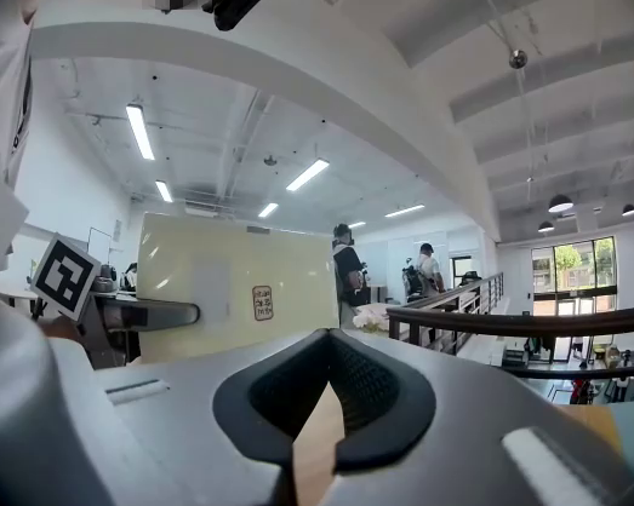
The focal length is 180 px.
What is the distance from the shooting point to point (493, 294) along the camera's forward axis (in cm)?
347.6

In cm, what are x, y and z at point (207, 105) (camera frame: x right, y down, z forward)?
(-162.8, -207.7, 196.5)

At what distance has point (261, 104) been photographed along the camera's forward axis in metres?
2.10

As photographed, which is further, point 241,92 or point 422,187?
point 422,187

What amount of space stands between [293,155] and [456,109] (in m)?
3.16

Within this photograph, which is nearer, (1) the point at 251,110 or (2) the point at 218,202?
(1) the point at 251,110

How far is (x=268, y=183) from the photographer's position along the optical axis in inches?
184.61

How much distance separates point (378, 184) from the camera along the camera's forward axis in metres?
4.64

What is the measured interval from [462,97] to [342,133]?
6.884ft

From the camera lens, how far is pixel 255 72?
0.64m

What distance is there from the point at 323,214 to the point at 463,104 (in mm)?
5674

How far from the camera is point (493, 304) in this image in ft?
11.29

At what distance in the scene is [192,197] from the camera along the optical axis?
4.69m

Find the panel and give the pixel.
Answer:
(233, 286)

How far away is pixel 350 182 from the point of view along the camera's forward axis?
181.57 inches

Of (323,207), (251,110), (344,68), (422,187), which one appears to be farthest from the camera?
(323,207)

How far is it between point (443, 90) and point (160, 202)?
7.07m

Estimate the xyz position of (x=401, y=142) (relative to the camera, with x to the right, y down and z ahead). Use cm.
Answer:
(62.2, -81.4, 112.1)
